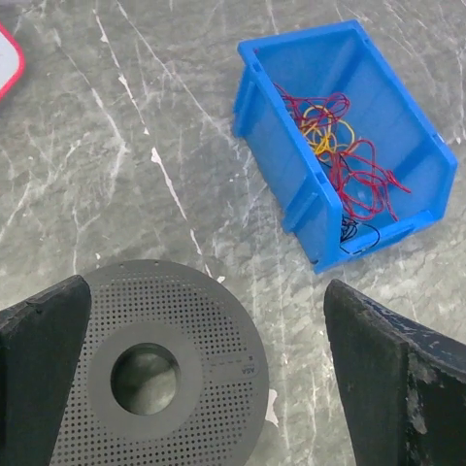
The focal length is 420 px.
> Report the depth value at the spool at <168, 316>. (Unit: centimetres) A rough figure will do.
35 cm
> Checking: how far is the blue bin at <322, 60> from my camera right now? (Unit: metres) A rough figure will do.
0.49 m
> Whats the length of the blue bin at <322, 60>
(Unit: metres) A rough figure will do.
0.25 m
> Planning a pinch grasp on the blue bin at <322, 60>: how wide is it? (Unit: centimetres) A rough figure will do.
17 cm
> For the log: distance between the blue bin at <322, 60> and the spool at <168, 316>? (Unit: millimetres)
347 mm
